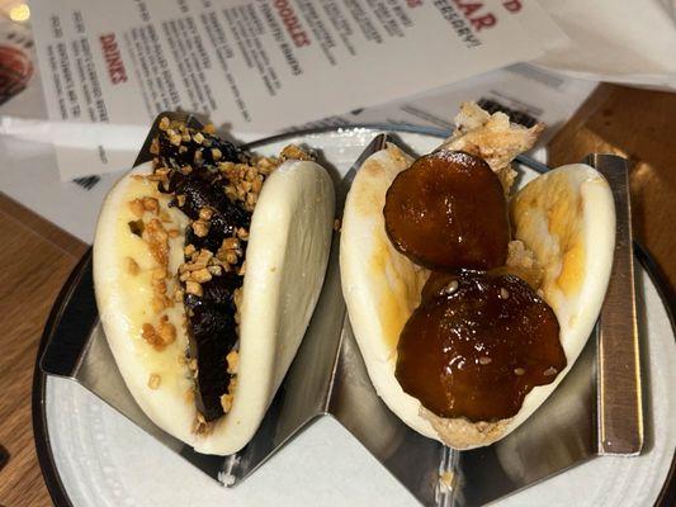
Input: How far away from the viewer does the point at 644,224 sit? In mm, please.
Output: 398 millimeters.
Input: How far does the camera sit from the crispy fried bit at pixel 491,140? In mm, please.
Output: 321 millimeters.
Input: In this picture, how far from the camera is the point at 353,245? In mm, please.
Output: 307 millimeters.
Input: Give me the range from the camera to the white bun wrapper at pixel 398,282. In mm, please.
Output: 311 millimeters.
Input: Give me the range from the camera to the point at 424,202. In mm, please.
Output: 300 millimeters.
